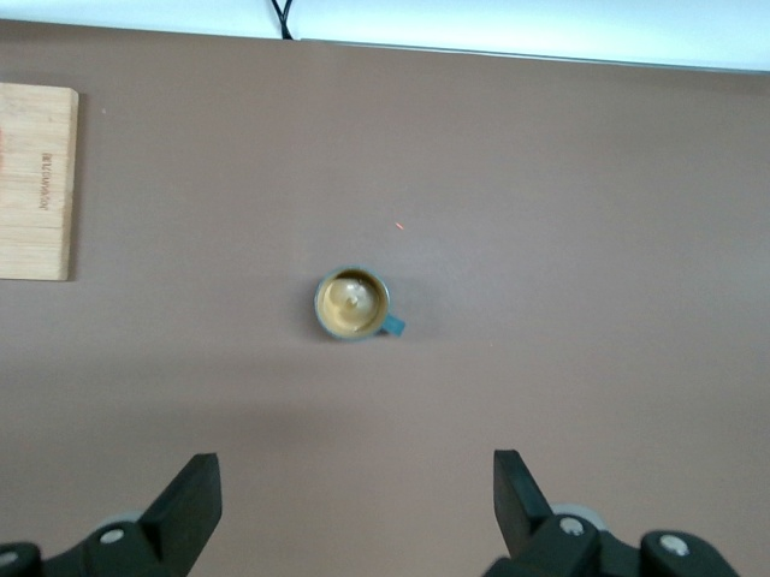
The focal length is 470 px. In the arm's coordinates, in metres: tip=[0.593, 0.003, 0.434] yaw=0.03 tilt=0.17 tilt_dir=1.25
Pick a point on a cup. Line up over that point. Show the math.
Cup: at (351, 295)
Going straight down, the gripper lands at: (357, 352)
Offset right in the picture: about -0.006 m
Offset up in the picture: about 0.074 m
Picture right, in the arm's axes = (cos(yaw), sin(yaw)) = (cos(0.03), sin(0.03)) = (1.000, 0.030)
Picture up, in the arm's axes = (-sin(yaw), cos(yaw)) = (-0.030, 1.000)
Move = offset right * picture right + offset up * picture up = -0.006 * (1.000, 0.030) + 0.074 * (-0.030, 1.000) = (-0.008, 0.074) m
New position = tip + move = (0.593, 0.003) + (-0.008, 0.074) = (0.585, 0.077) m
Distance to move = sqrt((-0.008)^2 + 0.074^2) = 0.074 m
Already lined up (within 0.02 m)? 0.074 >= 0.02, so no
